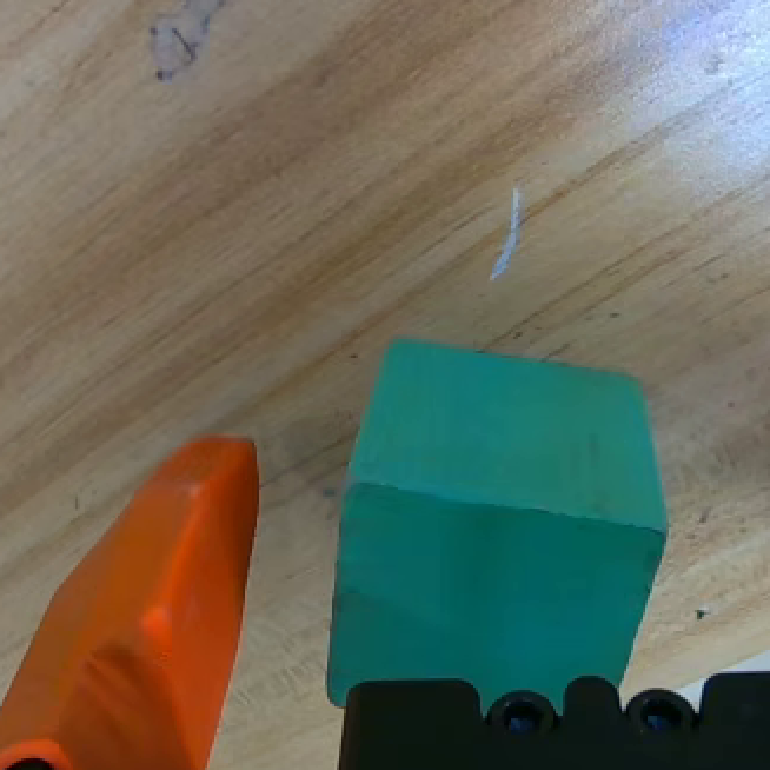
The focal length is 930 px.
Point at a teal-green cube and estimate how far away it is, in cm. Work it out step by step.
Position in the image: (502, 540)
Opposite edges: (342, 518), (660, 553)
Apparent size = sqrt((660 - 342)^2 + (553 - 518)^2) = 320 px
True size ≈ 4.0 cm
Distance from the camera = focal length * true size / apparent size = 930 * 4.0 / 320 = 11.6 cm
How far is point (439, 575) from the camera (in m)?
0.118
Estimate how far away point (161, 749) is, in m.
0.099
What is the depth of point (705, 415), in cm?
15.1
